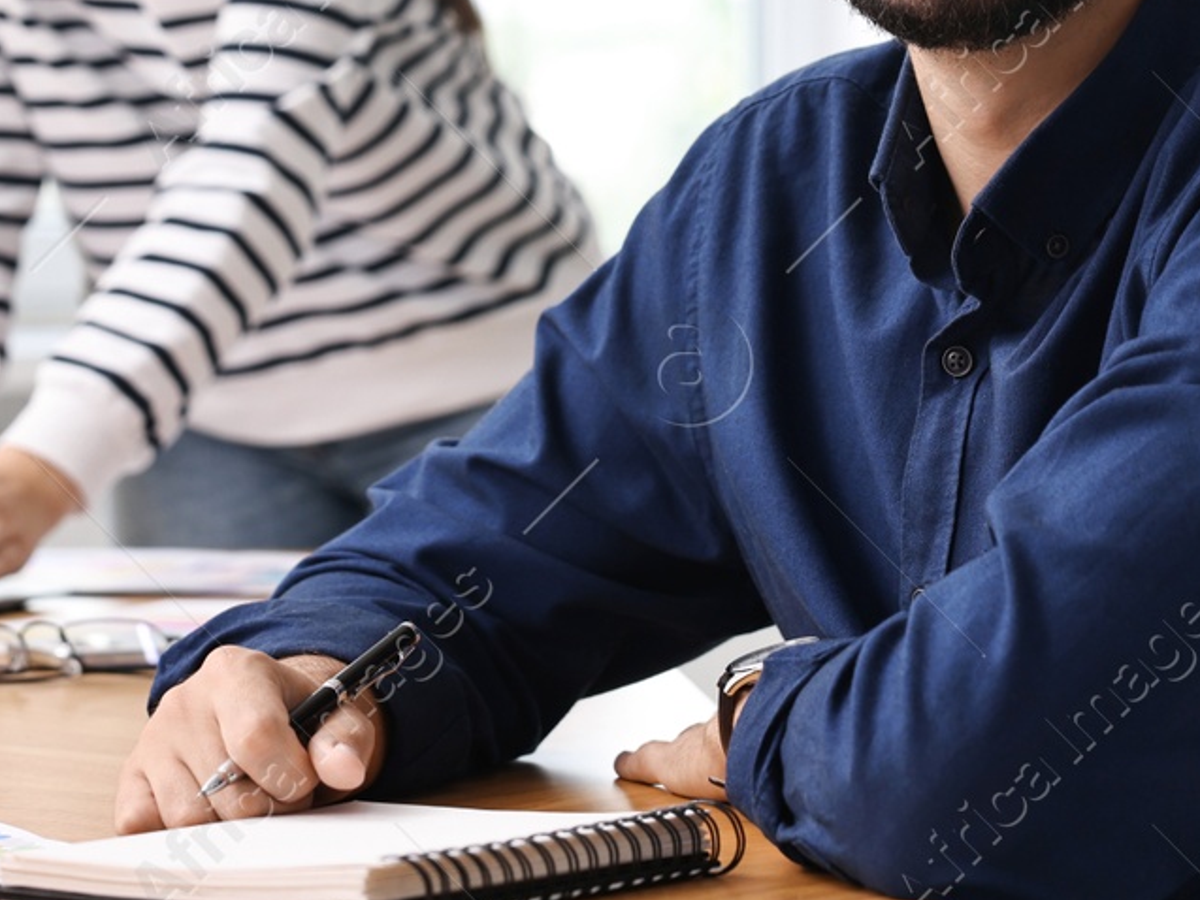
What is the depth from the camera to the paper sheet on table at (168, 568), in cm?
448.9
